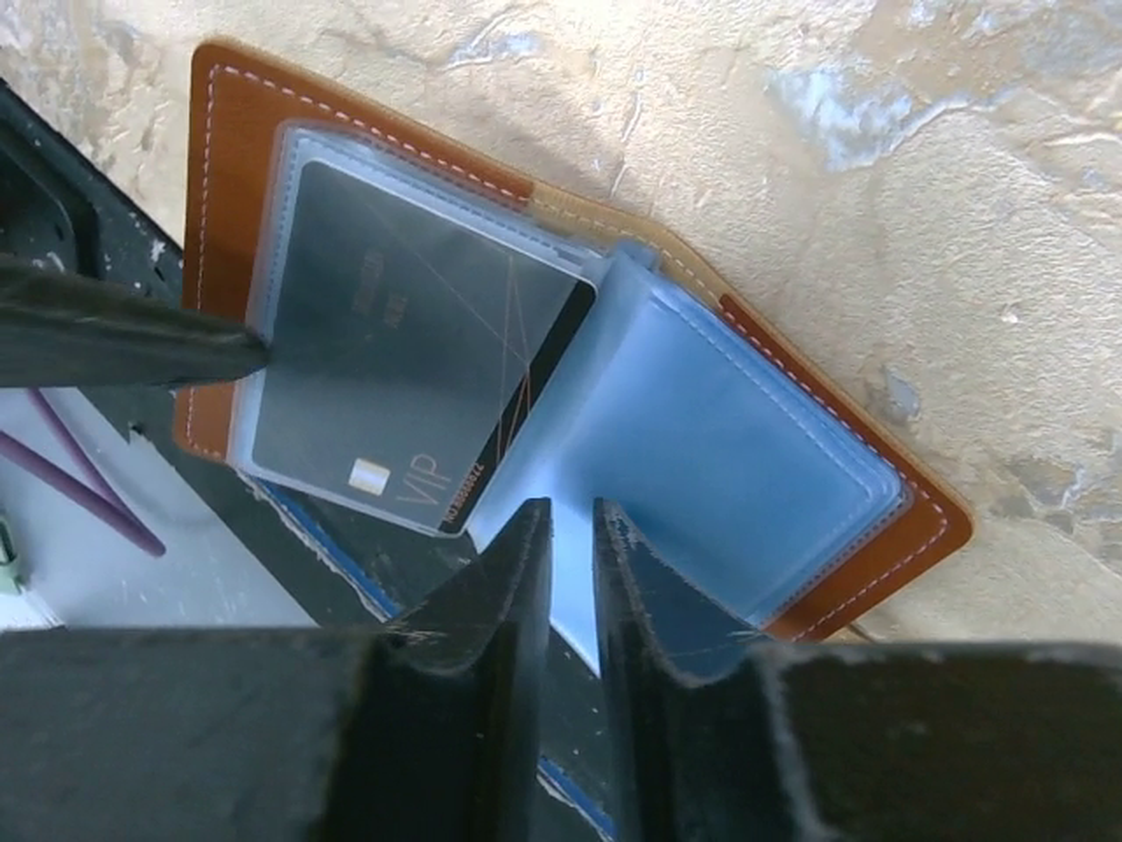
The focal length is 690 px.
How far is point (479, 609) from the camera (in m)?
0.086
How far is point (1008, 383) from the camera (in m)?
0.107
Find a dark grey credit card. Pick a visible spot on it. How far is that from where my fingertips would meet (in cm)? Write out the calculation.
Where the fingertips would meet: at (568, 514), depth ≈ 14.9 cm
Dark grey credit card: at (423, 334), depth ≈ 13.3 cm
Ahead = object depth − fingertip depth = 13.3 − 14.9 = -1.6 cm
Right of the fingertips ≈ -2.8 cm
Down from the fingertips ≈ -3.7 cm
Straight-line distance = √(ahead² + right² + down²) = √((-1.6)² + (-2.8)² + (-3.7)²) = 4.9 cm
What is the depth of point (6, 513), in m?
0.549
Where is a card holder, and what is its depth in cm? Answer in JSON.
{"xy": [901, 521], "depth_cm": 11.5}
